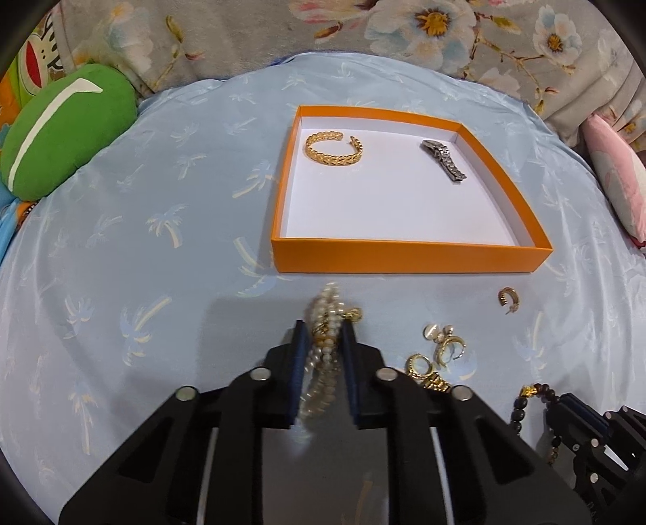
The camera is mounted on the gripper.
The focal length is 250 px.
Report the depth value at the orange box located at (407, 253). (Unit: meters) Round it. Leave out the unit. 0.13
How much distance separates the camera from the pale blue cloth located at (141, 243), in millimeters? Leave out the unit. 161
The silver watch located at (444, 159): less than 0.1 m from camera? No
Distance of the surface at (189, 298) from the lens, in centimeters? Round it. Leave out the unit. 14
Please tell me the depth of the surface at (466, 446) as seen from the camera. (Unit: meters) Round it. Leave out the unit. 0.04
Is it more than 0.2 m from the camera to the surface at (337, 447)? No
